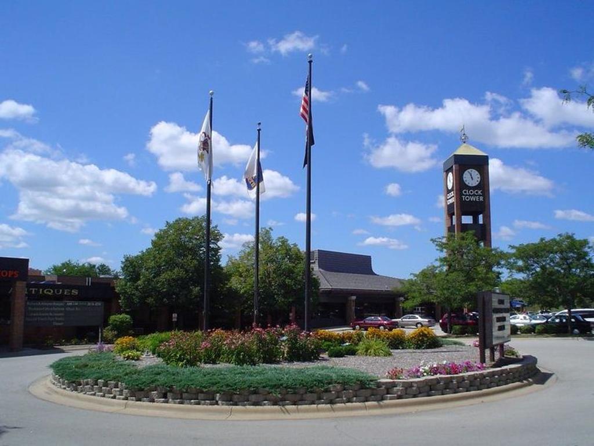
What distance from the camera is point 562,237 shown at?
38.0m

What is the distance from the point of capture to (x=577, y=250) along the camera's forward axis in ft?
122

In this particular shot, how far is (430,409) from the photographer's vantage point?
36.2ft

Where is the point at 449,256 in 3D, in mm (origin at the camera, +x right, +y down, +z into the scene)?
(11146, 2442, 41781)

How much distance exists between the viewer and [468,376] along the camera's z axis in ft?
40.8

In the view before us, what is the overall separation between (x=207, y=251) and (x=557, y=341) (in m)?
23.0

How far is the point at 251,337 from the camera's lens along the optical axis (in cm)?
1590

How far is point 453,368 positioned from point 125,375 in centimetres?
720

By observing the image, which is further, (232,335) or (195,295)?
(195,295)

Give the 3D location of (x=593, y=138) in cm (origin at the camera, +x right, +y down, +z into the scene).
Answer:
(515, -147, 992)

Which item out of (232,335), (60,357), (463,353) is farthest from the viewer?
(60,357)

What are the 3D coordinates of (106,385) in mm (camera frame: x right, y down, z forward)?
(-4113, 3512, 12320)

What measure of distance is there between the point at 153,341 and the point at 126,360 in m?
3.14

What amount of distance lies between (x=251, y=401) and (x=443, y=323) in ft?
123

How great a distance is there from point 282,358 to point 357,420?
643 cm

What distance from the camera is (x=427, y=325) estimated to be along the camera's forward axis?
2184 inches

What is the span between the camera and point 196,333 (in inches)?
650

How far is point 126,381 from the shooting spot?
11711 mm

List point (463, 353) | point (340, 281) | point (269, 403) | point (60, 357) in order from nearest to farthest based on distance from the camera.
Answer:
point (269, 403)
point (463, 353)
point (60, 357)
point (340, 281)

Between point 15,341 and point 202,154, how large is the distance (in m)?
14.7

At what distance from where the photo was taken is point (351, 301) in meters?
59.5

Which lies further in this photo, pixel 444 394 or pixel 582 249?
pixel 582 249

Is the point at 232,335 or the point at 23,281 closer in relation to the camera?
the point at 232,335
